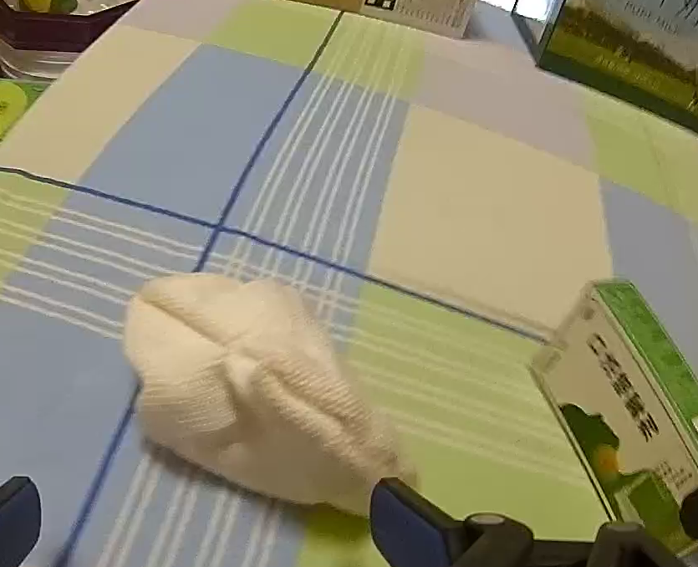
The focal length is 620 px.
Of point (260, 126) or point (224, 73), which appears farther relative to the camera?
point (224, 73)

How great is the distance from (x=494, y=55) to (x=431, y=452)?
0.39 m

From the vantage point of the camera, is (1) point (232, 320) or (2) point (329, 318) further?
(2) point (329, 318)

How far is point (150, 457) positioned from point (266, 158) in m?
0.18

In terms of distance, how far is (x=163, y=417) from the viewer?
0.578 ft

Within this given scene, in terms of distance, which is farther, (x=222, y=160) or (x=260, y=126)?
(x=260, y=126)

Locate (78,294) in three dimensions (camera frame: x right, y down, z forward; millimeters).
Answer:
(-110, 4, 239)

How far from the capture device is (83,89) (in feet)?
1.09

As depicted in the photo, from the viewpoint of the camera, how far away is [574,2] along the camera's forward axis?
1.541 feet

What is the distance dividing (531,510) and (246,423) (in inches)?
5.04

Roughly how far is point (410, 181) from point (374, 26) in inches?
7.97

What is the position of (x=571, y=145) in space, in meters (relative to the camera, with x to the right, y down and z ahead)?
(0.168, -0.102, 0.437)

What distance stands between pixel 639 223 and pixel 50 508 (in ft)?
1.28

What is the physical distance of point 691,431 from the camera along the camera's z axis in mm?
210

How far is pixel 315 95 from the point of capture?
0.39m

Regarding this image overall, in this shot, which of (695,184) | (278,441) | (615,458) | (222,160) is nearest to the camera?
(278,441)

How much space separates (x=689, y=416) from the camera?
0.21m

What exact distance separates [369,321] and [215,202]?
0.10 meters

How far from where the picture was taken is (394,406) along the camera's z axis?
0.808 feet

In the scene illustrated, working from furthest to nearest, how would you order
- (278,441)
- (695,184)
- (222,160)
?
(695,184)
(222,160)
(278,441)

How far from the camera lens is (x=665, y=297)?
13.89 inches

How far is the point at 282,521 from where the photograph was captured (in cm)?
20.0

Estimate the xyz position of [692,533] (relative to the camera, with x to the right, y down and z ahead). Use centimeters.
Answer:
(13.2, 8.5, 19.2)
